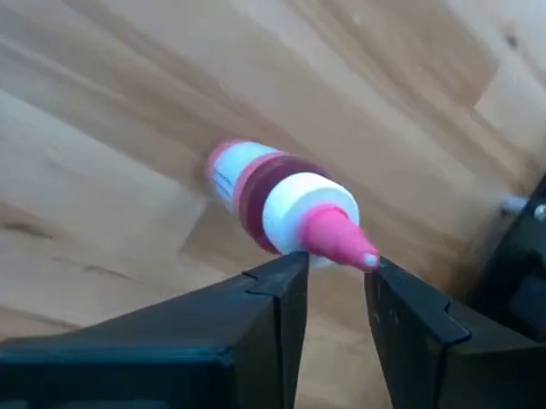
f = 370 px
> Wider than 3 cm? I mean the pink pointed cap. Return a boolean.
false
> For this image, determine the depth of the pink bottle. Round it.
11 cm
